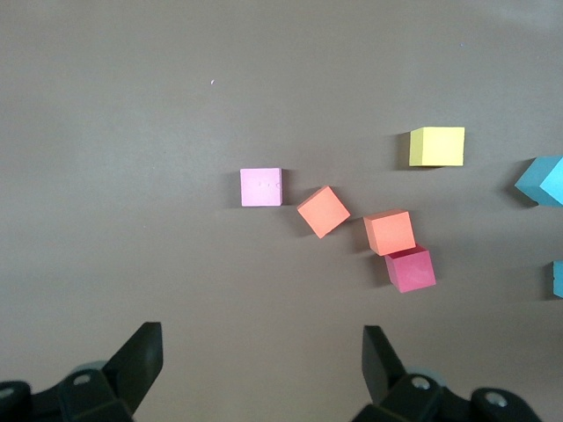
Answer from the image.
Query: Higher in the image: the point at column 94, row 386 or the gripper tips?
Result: the gripper tips
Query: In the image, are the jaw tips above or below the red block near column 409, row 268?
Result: below
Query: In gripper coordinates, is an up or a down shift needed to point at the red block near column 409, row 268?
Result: down
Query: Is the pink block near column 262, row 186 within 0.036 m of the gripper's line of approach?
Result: no
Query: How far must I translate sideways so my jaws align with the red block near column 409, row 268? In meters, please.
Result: right 0.213 m
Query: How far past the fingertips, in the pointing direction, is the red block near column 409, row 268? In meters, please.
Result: 0.385 m
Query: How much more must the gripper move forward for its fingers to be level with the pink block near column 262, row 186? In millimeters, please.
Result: 388 mm
